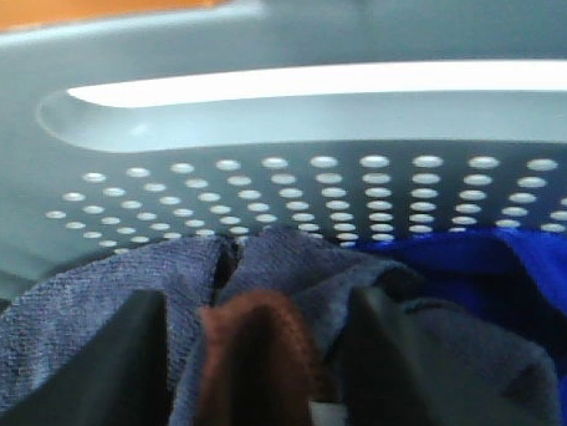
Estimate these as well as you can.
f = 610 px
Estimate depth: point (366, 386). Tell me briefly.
Depth: 12 cm.
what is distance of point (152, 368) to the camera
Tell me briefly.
About 12 cm.
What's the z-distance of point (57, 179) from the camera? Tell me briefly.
Somewhere near 13 cm.
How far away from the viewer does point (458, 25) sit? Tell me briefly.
Approximately 8 cm.
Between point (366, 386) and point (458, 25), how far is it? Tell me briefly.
Close to 7 cm.
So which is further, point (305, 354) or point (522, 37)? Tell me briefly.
Looks like point (305, 354).
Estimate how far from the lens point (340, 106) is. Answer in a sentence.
The depth is 11 cm.
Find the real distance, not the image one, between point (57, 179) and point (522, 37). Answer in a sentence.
That's roughly 10 cm.
